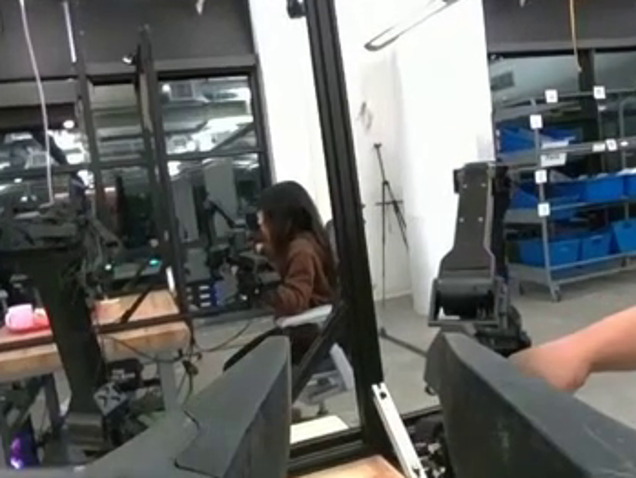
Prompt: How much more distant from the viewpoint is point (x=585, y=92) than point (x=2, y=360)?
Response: Approximately 9.8 feet

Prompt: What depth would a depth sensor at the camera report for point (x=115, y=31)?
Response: Approximately 13.9 feet

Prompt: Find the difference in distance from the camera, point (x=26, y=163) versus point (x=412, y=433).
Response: Approximately 9.4 feet

